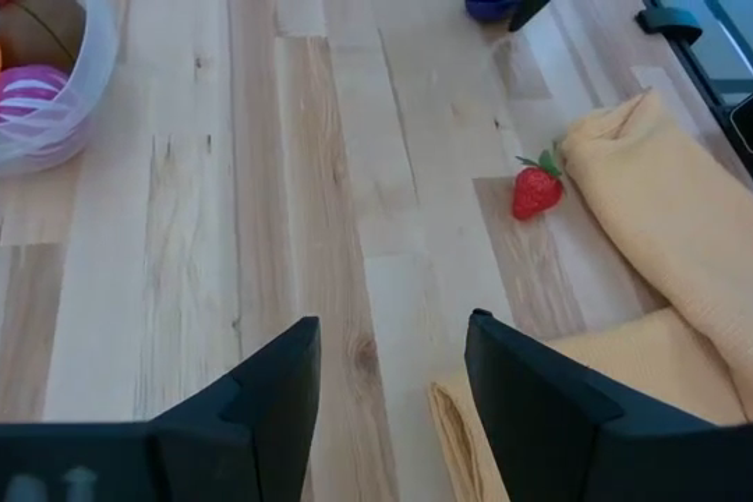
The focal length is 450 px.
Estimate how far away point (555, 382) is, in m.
0.07
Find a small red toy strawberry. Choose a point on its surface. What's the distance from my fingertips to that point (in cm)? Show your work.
Where the fingertips would meet: pixel (390, 335), depth ≈ 11.0 cm
Small red toy strawberry: pixel (537, 183), depth ≈ 29.3 cm
Forward = object depth − fingertip depth = 29.3 − 11.0 = 18.3 cm
Right of the fingertips ≈ 11.3 cm
Down from the fingertips ≈ -6.6 cm
Straight-line distance = √(forward² + right² + down²) = √(18.3² + 11.3² + (-6.6)²) = 22.5 cm
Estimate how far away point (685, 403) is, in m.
0.25
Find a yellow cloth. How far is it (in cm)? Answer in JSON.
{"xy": [653, 354], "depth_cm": 26.4}
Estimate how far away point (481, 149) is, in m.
0.33
